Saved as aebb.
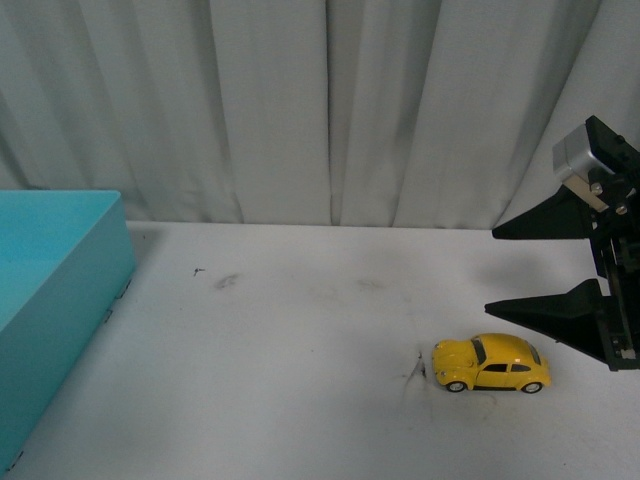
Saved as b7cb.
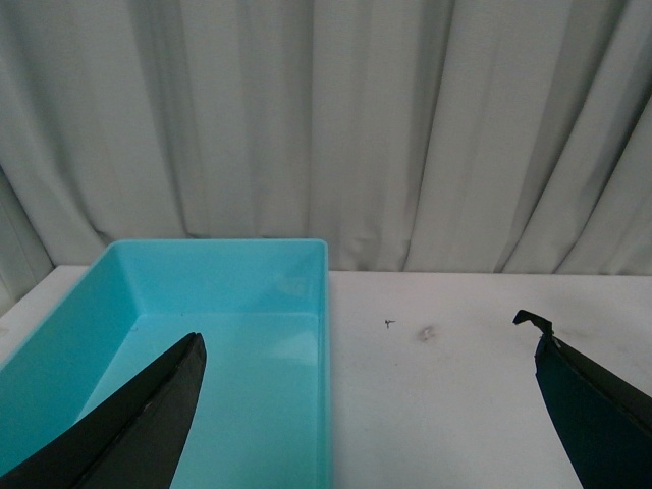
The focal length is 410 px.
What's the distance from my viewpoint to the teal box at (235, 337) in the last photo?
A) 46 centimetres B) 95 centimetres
A) 46 centimetres

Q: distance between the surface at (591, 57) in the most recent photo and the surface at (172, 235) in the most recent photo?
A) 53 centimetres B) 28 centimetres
A) 53 centimetres

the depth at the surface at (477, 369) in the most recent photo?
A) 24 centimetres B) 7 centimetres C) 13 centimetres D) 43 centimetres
D) 43 centimetres

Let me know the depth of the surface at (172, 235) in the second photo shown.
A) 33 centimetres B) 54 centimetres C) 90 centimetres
B) 54 centimetres

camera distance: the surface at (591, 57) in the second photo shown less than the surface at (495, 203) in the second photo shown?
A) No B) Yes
B) Yes

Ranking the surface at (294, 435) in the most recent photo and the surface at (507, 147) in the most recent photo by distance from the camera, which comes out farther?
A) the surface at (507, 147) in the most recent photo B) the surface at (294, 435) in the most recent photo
A) the surface at (507, 147) in the most recent photo

